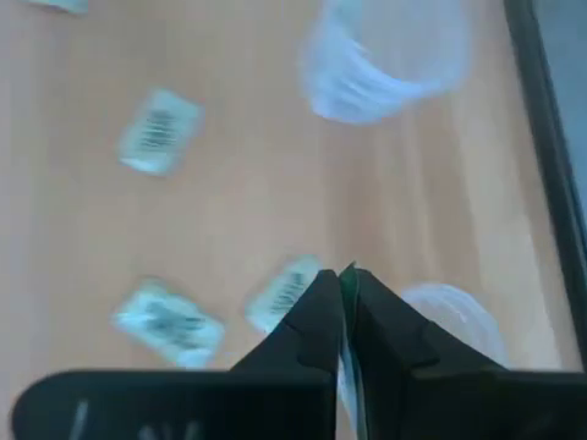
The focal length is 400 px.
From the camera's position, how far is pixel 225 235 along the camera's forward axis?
27.0 cm

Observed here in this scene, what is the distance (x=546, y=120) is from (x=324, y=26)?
24.4 centimetres

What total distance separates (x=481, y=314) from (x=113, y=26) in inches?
14.12

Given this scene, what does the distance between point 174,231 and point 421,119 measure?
23.4 centimetres

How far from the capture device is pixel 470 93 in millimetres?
378

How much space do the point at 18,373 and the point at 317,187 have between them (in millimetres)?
217

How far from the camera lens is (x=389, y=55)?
35.1cm

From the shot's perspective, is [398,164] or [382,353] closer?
[382,353]

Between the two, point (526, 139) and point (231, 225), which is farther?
point (526, 139)

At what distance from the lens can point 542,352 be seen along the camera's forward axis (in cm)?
34.5

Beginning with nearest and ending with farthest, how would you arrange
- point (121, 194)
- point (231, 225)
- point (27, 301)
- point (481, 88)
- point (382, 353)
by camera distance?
point (382, 353), point (27, 301), point (121, 194), point (231, 225), point (481, 88)

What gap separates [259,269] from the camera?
273mm

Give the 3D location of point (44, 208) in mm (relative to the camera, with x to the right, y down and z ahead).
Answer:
(-148, -7, 236)

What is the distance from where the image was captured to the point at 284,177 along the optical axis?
0.963 ft

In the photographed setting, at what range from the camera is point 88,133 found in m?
0.253

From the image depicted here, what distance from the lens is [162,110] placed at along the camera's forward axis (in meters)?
0.272

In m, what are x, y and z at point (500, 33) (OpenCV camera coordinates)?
(0.220, -0.198, 0.412)
